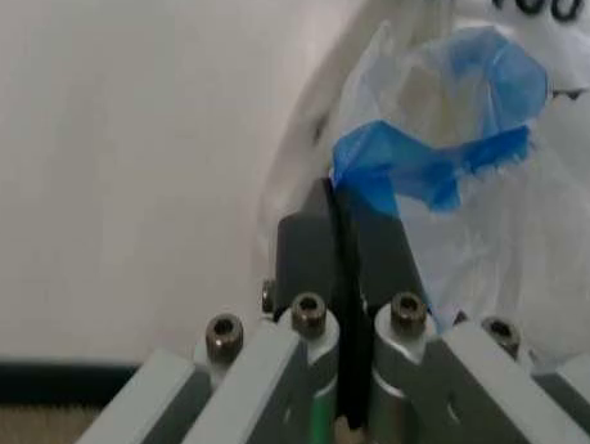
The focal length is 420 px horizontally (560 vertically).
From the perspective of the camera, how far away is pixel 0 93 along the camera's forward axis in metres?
0.372

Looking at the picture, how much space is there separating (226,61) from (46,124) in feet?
0.576

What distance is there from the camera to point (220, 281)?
0.490m

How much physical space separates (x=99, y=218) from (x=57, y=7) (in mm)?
158

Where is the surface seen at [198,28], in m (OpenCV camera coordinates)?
(-0.089, -0.133, 0.379)

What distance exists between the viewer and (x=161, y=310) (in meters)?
0.492

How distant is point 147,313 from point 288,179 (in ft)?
0.685

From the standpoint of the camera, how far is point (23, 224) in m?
0.423

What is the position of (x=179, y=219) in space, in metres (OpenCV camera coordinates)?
(-0.125, -0.002, 0.451)

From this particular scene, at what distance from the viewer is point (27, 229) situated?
1.396 feet

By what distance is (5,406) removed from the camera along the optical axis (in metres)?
0.502

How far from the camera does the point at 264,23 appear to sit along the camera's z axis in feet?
1.271

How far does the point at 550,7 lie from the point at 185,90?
34.1cm

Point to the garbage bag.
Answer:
[440,149]

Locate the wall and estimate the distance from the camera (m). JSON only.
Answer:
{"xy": [80, 111], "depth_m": 0.390}

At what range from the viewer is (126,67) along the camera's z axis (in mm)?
381
